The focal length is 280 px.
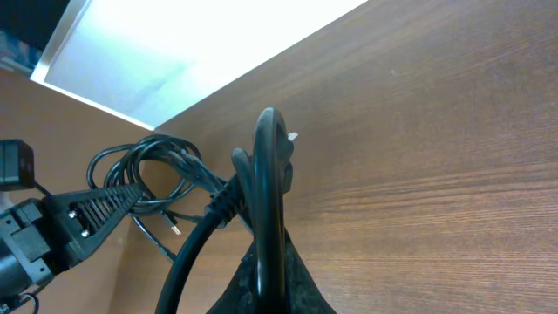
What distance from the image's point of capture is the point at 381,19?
1.711ft

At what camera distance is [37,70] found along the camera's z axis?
0.813 metres

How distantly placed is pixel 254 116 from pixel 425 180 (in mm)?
420

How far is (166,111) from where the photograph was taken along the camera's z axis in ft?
3.181

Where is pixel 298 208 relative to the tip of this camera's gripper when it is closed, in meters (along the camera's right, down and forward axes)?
(0.039, 0.059, 0.408)

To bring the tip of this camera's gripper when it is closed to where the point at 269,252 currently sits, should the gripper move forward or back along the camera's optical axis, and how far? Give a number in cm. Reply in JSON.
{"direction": "back", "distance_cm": 2.2}

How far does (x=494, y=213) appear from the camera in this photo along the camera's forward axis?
0.316 metres

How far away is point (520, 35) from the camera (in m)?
0.359

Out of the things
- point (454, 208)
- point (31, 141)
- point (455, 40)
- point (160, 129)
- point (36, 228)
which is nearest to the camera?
point (36, 228)

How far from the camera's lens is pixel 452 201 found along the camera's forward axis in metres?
0.347

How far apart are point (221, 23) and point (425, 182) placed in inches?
20.93

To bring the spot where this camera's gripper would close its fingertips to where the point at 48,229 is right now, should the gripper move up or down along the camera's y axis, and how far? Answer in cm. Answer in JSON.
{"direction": "down", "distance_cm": 3.0}

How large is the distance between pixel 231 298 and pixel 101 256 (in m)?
1.007

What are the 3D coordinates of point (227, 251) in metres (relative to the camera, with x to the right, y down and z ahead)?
(-0.101, 0.199, 0.586)

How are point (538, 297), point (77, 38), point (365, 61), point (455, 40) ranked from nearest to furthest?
point (538, 297) < point (455, 40) < point (365, 61) < point (77, 38)

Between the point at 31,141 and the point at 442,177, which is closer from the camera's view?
the point at 442,177

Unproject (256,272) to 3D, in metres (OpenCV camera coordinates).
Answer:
(-0.005, 0.029, 0.071)

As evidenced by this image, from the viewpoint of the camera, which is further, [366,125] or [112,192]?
[366,125]

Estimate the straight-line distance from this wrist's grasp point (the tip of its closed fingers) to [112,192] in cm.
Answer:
25.4

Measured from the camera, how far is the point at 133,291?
2.571ft

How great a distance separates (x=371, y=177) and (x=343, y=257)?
5.00 inches

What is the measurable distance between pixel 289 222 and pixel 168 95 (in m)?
0.614

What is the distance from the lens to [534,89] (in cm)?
33.1

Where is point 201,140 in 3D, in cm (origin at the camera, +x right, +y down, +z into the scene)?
(-21.5, -4.3, 81.4)

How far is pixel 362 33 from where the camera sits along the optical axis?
0.543m

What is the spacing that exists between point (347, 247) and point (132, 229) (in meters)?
0.768

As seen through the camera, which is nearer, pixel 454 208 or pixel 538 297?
pixel 538 297
